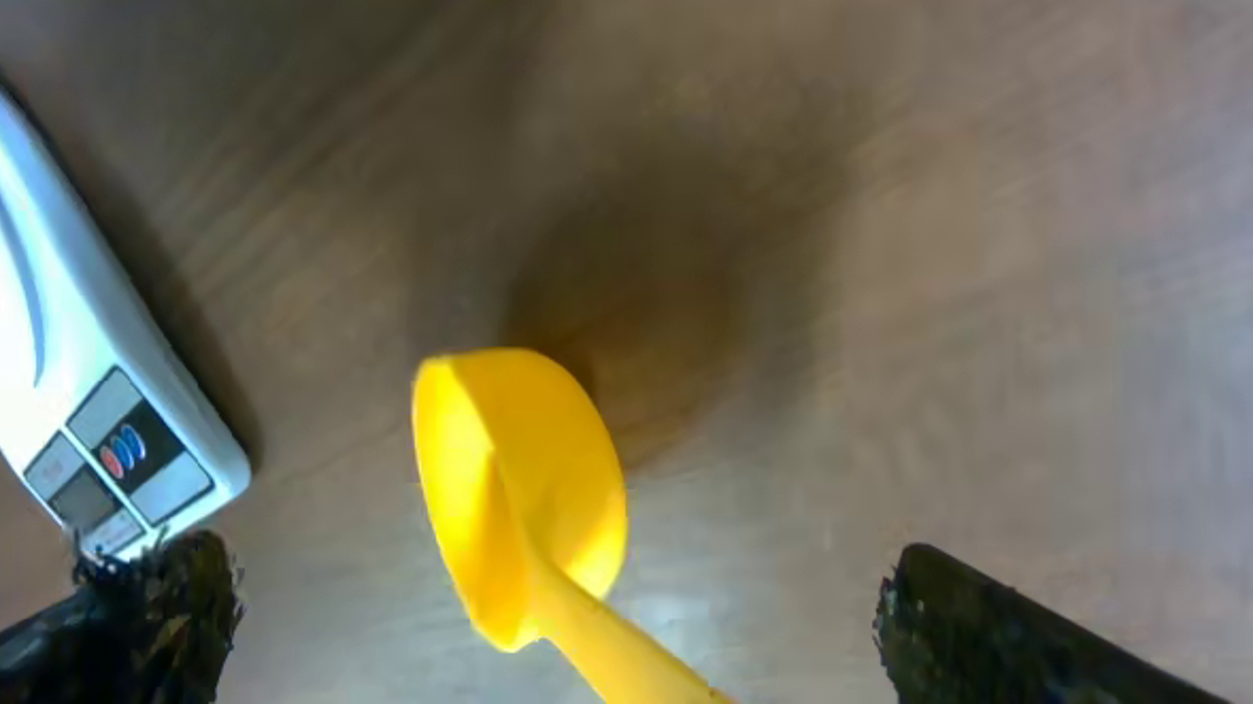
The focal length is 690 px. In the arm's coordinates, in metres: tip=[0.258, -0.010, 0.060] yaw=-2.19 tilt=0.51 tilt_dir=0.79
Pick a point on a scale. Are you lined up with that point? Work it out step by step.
Scale: pixel (120, 449)
Spot straight below the gripper: (722, 381)
Offset right in the picture ≈ -0.228 m
Offset up in the picture ≈ -0.074 m
Picture right, in the arm's axes = (cos(yaw), sin(yaw)) = (cos(-2.19), sin(-2.19)) = (-0.580, -0.814)
Picture up, in the arm's axes = (-sin(yaw), cos(yaw)) = (0.814, -0.580)
Move = offset right × picture right + offset up × picture up = -0.228 × (-0.580, -0.814) + (-0.074) × (0.814, -0.580) = (0.072, 0.229) m
New position = tip + move = (0.258, -0.010) + (0.072, 0.229) = (0.330, 0.219) m
Distance to move = √(0.072² + 0.229²) = 0.240 m
Lined up (within 0.02 m)? 0.240 ≥ 0.02, so no
